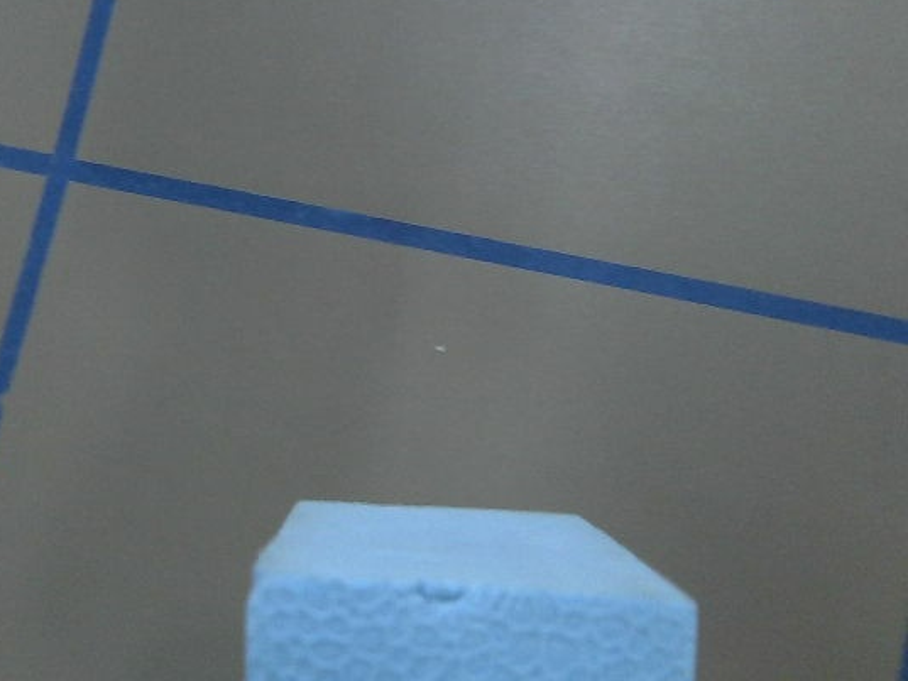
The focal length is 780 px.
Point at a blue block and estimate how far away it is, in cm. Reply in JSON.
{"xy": [369, 592], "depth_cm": 10.3}
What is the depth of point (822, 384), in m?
0.32
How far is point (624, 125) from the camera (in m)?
0.34
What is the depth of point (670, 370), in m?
0.32
